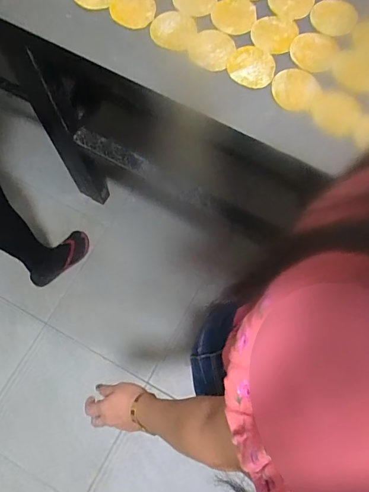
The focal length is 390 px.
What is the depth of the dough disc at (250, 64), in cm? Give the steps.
Edge pixels: (226, 67), (275, 67)
True span ≈ 8.3 cm
Apparent span = 275 − 226 = 49 px
Depth = focal length × true span ÷ apparent span = 390 × 8.3 ÷ 49 = 66.1 cm
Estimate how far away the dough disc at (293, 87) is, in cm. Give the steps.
Edge pixels: (271, 89), (320, 89)
True span ≈ 8.2 cm
Apparent span = 320 − 271 = 49 px
Depth = focal length × true span ÷ apparent span = 390 × 8.2 ÷ 49 = 65.3 cm
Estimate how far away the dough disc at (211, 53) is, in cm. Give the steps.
Edge pixels: (192, 39), (230, 58)
True span ≈ 7.3 cm
Apparent span = √((230 − 192)² + (58 − 39)²) = 42 px
Depth = focal length × true span ÷ apparent span = 390 × 7.3 ÷ 42 = 67.8 cm
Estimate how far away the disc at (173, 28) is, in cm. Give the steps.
Edge pixels: (149, 31), (197, 31)
True span ≈ 8.3 cm
Apparent span = 197 − 149 = 48 px
Depth = focal length × true span ÷ apparent span = 390 × 8.3 ÷ 48 = 67.4 cm
